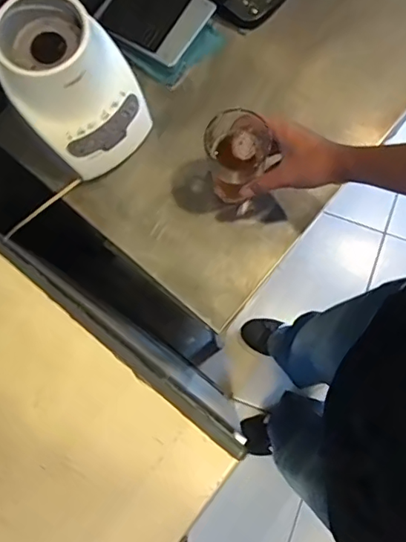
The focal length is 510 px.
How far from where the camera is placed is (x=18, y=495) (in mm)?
535

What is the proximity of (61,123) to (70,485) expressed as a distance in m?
0.419

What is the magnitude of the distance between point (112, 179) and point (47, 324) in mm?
249

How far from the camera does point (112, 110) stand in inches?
26.11

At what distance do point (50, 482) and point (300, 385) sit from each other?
2.954ft

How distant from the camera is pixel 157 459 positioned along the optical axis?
0.520 metres

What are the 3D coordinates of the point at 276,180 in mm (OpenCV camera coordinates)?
(87, -107, 609)

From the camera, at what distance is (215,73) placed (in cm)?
77.0

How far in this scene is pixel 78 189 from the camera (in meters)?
0.729

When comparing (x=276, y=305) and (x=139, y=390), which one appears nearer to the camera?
(x=139, y=390)

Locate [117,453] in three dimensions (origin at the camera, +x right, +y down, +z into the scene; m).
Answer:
(-0.088, 0.188, 0.529)

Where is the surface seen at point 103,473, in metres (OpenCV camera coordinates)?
(-0.102, 0.207, 0.528)

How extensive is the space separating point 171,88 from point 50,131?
0.726 ft

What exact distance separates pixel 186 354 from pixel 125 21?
845mm

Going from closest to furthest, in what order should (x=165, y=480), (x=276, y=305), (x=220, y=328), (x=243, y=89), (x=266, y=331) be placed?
(x=165, y=480), (x=220, y=328), (x=243, y=89), (x=266, y=331), (x=276, y=305)

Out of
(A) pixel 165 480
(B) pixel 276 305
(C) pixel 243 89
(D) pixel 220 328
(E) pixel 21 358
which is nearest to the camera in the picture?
(A) pixel 165 480

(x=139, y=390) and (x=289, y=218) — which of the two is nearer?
(x=139, y=390)

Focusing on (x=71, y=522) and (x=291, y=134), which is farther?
(x=291, y=134)

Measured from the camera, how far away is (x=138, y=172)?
2.434 feet

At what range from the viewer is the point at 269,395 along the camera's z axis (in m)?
1.417

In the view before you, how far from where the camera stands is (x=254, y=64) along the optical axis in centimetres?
76.0

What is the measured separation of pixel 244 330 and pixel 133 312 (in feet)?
1.040

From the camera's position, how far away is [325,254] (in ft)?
5.304
